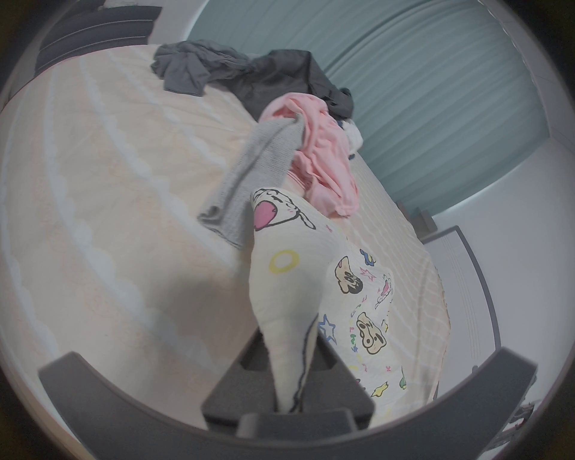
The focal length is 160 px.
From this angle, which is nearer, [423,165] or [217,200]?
[217,200]

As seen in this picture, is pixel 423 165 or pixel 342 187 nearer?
pixel 342 187

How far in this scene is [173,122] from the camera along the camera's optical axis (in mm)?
148

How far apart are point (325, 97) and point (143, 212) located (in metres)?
0.319

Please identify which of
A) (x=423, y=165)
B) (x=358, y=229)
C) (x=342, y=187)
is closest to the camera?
(x=342, y=187)

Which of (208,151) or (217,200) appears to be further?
(208,151)

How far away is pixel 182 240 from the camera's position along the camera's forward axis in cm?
11.3

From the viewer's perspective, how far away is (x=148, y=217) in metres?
0.101

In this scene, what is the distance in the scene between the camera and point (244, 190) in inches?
6.59

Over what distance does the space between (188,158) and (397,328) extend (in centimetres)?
51.7

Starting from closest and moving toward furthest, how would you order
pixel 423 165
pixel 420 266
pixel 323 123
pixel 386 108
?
pixel 323 123, pixel 420 266, pixel 386 108, pixel 423 165

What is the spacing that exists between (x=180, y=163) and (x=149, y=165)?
0.106 ft

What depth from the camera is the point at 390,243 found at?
1.659 ft

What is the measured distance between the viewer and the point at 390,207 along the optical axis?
2.905 ft

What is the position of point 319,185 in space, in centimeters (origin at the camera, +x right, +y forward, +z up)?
(4.8, 22.5, 6.7)

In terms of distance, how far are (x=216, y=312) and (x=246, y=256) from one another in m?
0.058

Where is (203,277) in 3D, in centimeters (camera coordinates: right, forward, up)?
(-6.8, 11.3, -3.8)

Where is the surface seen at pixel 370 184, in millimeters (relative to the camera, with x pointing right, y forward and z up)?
(439, 736, 238)

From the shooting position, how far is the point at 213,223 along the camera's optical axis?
13.1cm

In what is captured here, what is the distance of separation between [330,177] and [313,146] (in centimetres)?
5.8

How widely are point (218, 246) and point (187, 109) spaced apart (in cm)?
21.9

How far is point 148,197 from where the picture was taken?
0.105 metres

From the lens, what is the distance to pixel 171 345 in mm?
76
